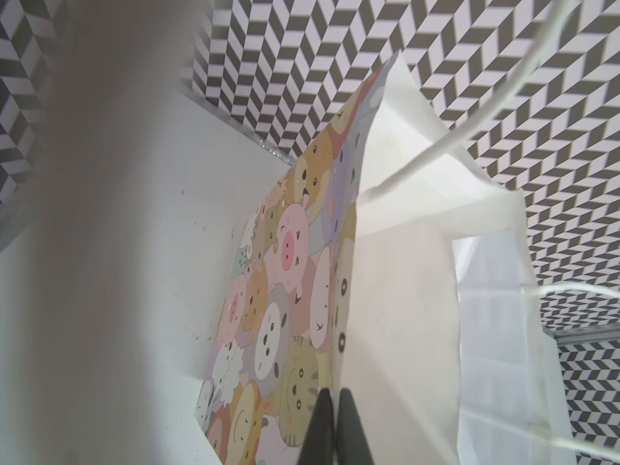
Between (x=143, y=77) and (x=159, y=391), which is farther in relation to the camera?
(x=143, y=77)

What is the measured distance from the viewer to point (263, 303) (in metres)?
0.18

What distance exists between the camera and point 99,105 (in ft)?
1.41

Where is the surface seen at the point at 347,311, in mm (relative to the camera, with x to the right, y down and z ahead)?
(14, 27, 90)

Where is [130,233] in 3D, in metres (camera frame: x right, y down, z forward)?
(-0.237, 0.004, 0.366)

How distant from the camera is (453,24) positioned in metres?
0.32

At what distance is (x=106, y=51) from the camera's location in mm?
414

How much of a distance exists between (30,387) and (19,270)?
117mm

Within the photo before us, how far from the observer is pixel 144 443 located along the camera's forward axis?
0.28 m

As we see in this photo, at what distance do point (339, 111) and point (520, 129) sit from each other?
38.4 cm

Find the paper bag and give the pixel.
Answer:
(403,282)

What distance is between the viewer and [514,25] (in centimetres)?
30.6

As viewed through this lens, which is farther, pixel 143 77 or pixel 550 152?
pixel 143 77

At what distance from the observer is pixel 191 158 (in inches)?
17.74

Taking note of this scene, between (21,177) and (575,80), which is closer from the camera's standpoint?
(575,80)

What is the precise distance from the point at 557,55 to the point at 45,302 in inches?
25.44

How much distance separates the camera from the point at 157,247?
37.1 centimetres

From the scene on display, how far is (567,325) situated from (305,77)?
3.051 ft
